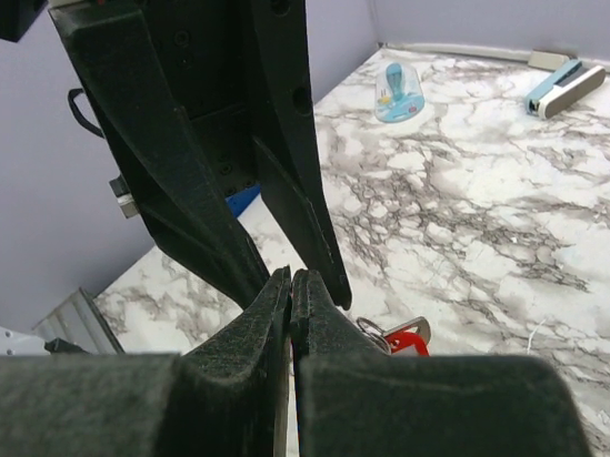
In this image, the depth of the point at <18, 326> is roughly 26.9 inches.
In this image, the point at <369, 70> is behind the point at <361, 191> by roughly 8.4 inches.
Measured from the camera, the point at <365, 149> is 26.6 inches away.
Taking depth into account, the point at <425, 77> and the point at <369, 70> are 5.0 inches apart.
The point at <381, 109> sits 28.5 inches from the camera.
